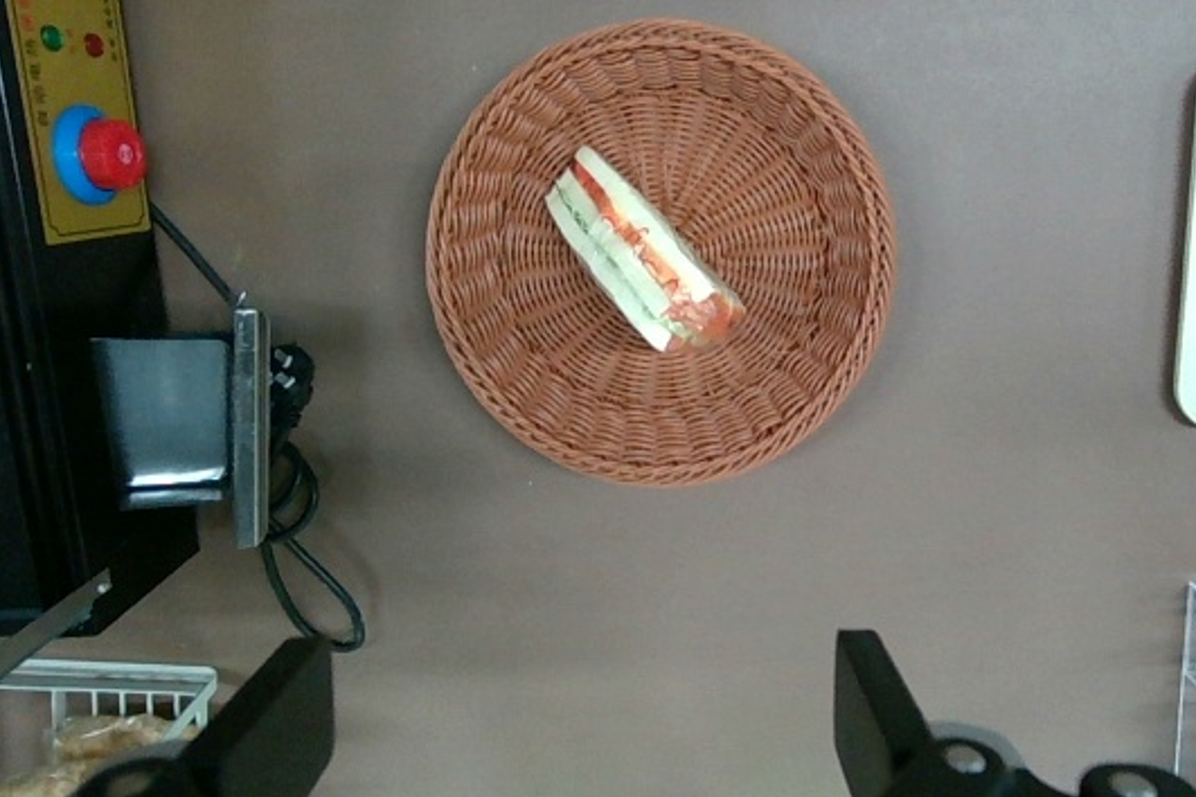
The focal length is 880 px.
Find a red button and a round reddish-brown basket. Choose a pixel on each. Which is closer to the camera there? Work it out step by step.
Red button: pixel (95, 154), depth: about 51.1 cm
Round reddish-brown basket: pixel (505, 359), depth: about 58.5 cm
Compare the depths: 51.1 < 58.5
Closer to the camera: red button
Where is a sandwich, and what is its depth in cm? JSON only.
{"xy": [643, 255], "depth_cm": 54.2}
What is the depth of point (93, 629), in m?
0.516
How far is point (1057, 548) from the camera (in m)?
0.650
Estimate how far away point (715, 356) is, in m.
0.606
